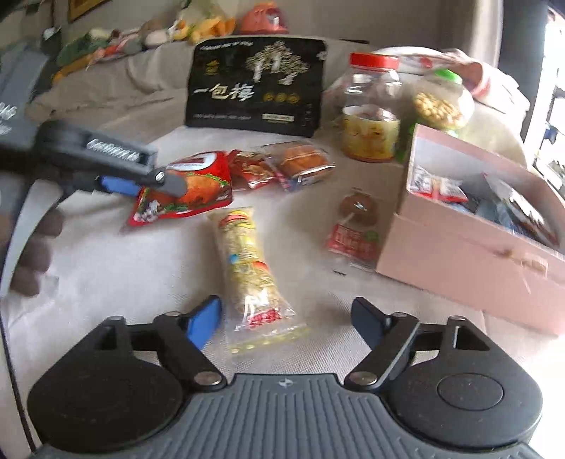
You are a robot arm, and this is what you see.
Prompt: Estimate how far from the lens the cardboard box seen at (470, 254) is.
Response: 13.7 centimeters.

Prompt: In this picture, how far from the camera is the spot at (352, 60)?
Response: 27.2 centimeters.

Prompt: farther from camera: the spot at (482, 190) or the spot at (201, 102)?
Response: The spot at (201, 102).

Prompt: Camera distance of the spot at (169, 133)?
Response: 40.8 centimeters.

